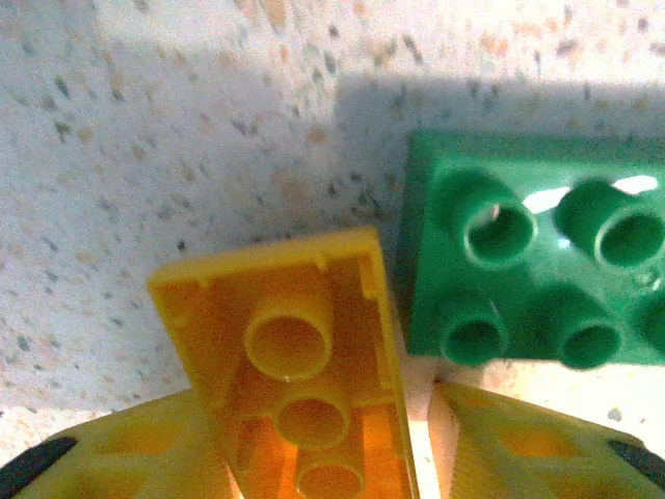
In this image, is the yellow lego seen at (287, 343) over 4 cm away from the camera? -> Yes
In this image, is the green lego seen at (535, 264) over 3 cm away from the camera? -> Yes
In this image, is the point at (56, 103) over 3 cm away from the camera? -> Yes
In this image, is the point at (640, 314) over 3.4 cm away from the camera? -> Yes
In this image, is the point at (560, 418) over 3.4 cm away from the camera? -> Yes
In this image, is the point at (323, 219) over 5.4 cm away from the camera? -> Yes
